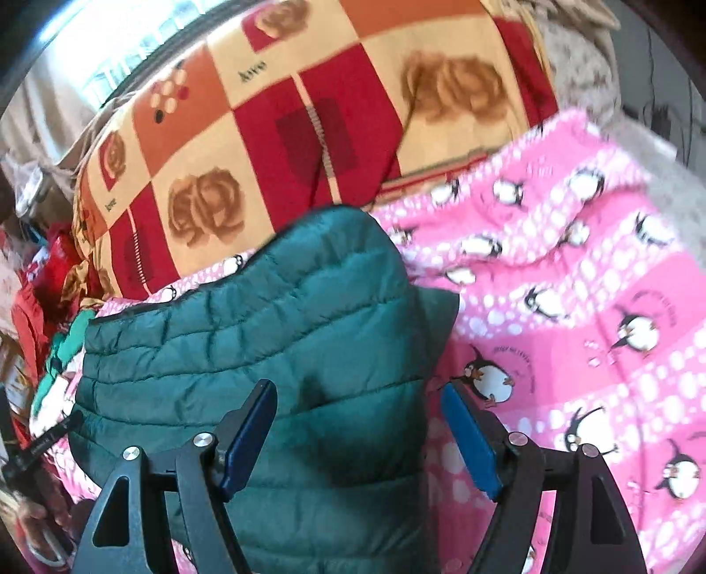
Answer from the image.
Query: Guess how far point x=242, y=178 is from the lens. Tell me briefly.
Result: From the lens, point x=242, y=178 is about 409mm away.
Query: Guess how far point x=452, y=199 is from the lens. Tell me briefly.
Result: From the lens, point x=452, y=199 is about 344mm away.
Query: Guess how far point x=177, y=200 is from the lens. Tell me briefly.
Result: From the lens, point x=177, y=200 is about 437mm away.
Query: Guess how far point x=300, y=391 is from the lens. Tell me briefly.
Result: From the lens, point x=300, y=391 is about 149mm away.
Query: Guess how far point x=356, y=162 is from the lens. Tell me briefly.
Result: From the lens, point x=356, y=162 is about 380mm away.
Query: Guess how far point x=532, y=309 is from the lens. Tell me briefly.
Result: From the lens, point x=532, y=309 is about 233mm away.
